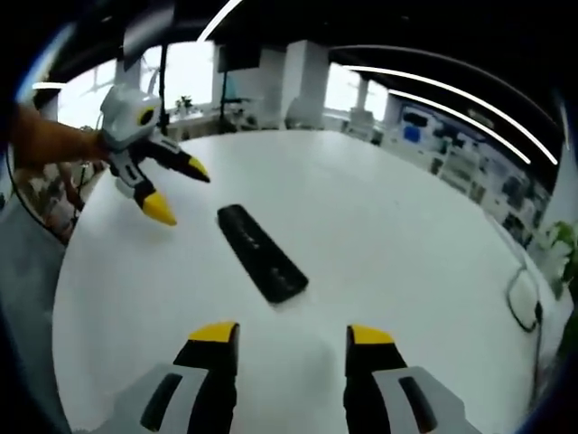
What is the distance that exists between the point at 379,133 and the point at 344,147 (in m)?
2.12

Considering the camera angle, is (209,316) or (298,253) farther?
(298,253)

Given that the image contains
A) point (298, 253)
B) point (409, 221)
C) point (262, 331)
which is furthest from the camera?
point (409, 221)

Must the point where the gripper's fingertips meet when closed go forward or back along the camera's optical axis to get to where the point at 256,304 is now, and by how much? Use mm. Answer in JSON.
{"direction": "forward", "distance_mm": 29}

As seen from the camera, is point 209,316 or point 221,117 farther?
point 221,117

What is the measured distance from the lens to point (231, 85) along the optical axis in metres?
1.36

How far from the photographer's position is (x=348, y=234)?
0.811 feet

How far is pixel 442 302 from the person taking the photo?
166mm

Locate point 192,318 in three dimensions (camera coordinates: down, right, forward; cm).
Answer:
(7.4, -8.2, 13.5)

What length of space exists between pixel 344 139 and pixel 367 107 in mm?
4186

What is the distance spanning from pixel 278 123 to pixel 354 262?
2605mm

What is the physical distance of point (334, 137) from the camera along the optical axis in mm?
812

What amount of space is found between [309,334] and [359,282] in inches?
3.14

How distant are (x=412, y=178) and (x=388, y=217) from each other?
35.3cm

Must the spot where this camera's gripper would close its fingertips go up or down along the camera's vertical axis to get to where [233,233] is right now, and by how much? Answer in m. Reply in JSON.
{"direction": "up", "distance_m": 0.053}

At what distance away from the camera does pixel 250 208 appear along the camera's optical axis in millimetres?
268

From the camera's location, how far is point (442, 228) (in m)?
0.30

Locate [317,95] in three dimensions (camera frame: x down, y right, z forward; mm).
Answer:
(-2742, 559, 3115)

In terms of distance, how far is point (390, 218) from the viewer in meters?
0.30

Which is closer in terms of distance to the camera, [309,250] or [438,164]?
[309,250]

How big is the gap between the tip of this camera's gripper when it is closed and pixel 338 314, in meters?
0.05

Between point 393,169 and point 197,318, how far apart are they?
2.127 ft

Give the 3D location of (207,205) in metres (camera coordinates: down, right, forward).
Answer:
(-0.039, -0.123, 0.265)

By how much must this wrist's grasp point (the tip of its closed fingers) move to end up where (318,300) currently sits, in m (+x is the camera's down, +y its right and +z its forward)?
(0.008, 0.015, 0.039)

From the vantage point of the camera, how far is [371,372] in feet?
0.18

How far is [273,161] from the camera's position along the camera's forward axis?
1.426 feet

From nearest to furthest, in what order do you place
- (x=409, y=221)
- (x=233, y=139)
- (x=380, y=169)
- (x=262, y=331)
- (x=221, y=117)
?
(x=262, y=331)
(x=409, y=221)
(x=380, y=169)
(x=233, y=139)
(x=221, y=117)
